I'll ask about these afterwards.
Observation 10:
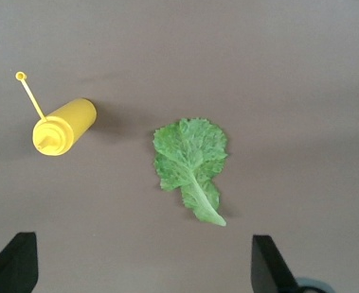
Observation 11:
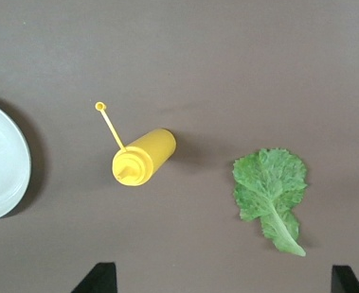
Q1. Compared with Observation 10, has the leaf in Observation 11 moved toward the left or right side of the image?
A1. right

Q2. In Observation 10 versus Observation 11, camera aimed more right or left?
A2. right

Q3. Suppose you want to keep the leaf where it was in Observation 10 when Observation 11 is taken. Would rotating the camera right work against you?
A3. no

